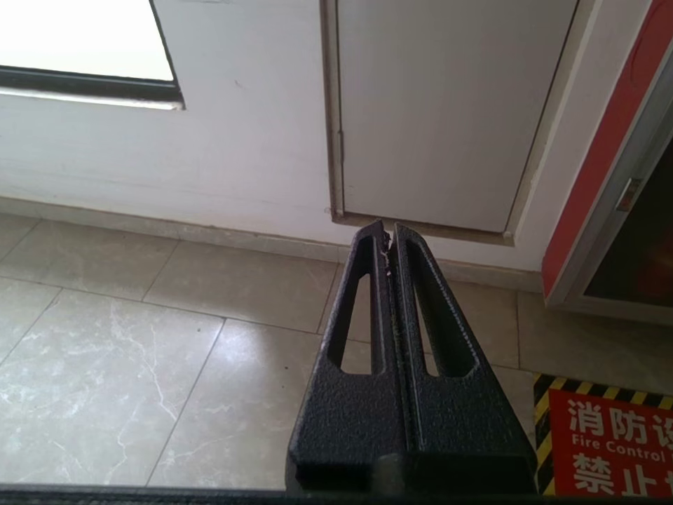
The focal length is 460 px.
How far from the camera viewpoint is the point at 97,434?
1.183m

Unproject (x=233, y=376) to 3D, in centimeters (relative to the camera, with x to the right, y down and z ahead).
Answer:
(-28.9, 34.9, 128.1)

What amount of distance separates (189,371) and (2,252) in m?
0.891

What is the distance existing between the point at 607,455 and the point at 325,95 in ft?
3.749

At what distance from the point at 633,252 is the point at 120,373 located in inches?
54.37

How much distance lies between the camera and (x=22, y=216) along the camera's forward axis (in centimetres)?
172.1

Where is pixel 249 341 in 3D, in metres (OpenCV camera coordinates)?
(-0.259, 0.266, 1.352)

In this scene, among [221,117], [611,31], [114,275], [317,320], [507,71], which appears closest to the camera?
[611,31]

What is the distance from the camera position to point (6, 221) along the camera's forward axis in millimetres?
1709

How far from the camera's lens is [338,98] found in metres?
1.174

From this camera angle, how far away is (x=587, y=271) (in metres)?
1.109

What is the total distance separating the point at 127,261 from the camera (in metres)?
1.566

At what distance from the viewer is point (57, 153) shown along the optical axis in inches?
58.64

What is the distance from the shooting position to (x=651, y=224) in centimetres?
98.0

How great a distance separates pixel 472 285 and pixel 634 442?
23.73 inches

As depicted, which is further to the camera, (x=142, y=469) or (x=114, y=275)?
(x=114, y=275)

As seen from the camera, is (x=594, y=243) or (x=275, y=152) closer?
(x=594, y=243)

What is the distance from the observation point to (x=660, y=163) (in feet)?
2.890

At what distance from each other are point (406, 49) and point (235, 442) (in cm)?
105.1

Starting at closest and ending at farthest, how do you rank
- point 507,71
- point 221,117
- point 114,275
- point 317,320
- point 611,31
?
point 611,31
point 507,71
point 221,117
point 317,320
point 114,275

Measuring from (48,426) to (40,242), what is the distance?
28.53 inches

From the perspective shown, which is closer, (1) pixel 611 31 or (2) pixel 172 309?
(1) pixel 611 31

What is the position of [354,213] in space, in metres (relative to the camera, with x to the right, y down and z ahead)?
(0.057, -0.122, 1.437)
